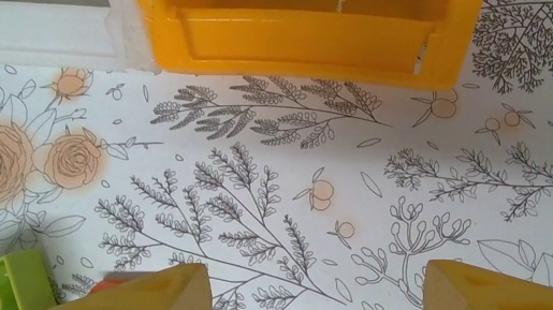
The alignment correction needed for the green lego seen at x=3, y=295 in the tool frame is 13.0 cm left and 6.7 cm down.
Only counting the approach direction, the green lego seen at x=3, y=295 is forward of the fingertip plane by 5.8 cm.
